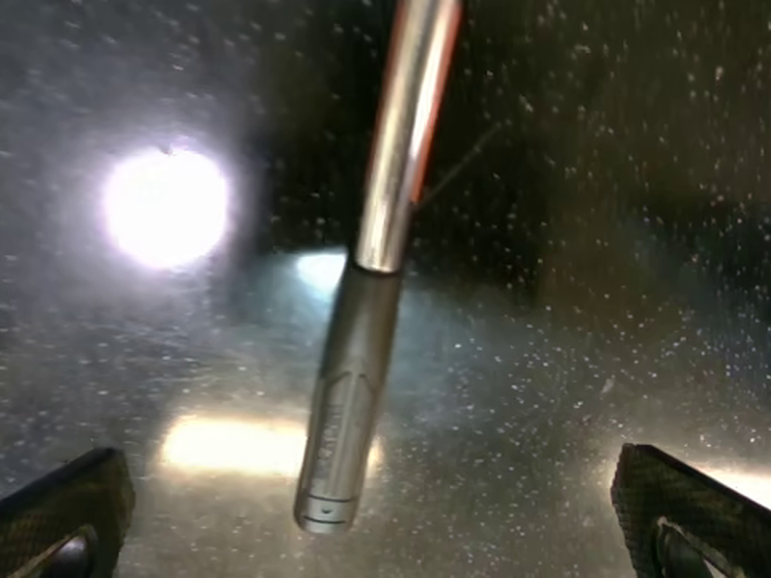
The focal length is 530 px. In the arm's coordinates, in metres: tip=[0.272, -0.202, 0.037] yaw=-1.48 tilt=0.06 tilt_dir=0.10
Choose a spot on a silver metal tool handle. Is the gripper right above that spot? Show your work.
Silver metal tool handle: pixel (350, 321)
Going straight down, the gripper lands at: (376, 383)
Gap right in the image ≈ -0.006 m
Gap up in the image ≈ 0.014 m
Image right, in the arm's axes = (cos(yaw), sin(yaw)) = (cos(-1.48), sin(-1.48)) = (0.091, -0.996)
Image up, in the arm's axes = (-sin(yaw), cos(yaw)) = (0.996, 0.091)
Move = gap right · image right + gap up · image up = -0.006 · (0.091, -0.996) + 0.014 · (0.996, 0.091) = (0.013, 0.007) m
New position = tip + move = (0.272, -0.202) + (0.013, 0.007) = (0.285, -0.195) m
Distance to move = √(0.013² + 0.007²) = 0.015 m
Lined up (within 0.02 m)? 0.015 < 0.02, so yes
